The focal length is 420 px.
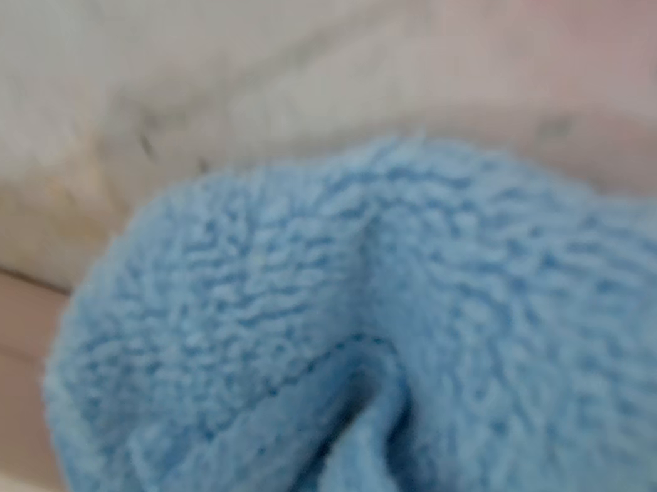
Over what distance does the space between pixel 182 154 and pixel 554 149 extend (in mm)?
46

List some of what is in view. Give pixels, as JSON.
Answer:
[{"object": "cloth", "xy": [395, 338]}]

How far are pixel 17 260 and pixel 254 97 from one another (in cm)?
5.9

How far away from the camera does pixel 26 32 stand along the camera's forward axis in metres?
0.053

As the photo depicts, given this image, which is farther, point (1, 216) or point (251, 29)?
point (1, 216)

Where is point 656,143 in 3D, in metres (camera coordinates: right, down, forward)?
(0.035, -0.010, 0.044)

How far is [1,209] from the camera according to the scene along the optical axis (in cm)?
7.3

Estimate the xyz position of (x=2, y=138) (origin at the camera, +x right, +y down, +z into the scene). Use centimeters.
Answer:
(-4.7, -1.4, 6.4)

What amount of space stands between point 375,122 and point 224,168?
2.2cm

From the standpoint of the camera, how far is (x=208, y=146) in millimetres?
57

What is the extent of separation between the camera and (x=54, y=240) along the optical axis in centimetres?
7.5

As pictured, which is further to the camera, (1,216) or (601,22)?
(1,216)

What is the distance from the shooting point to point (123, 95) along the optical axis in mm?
55

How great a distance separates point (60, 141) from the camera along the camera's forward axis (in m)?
0.062

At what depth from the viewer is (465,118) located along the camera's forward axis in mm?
47

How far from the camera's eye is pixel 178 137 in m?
0.057

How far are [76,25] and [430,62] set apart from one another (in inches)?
1.58
